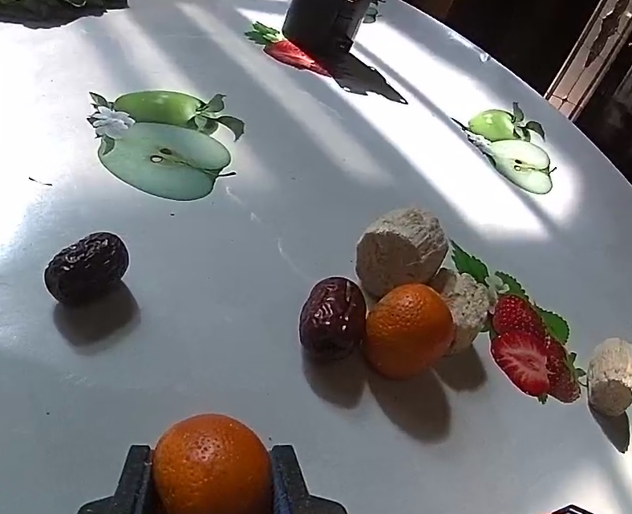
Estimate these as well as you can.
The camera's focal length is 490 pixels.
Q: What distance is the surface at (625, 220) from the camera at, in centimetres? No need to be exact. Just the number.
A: 31
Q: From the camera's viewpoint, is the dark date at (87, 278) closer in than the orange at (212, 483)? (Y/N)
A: N
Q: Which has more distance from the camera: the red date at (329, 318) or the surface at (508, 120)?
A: surface at (508, 120)
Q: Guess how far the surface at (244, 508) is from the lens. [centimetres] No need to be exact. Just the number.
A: 9
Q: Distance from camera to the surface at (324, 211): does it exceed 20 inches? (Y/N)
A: N
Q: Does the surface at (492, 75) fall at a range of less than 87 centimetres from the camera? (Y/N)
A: Y
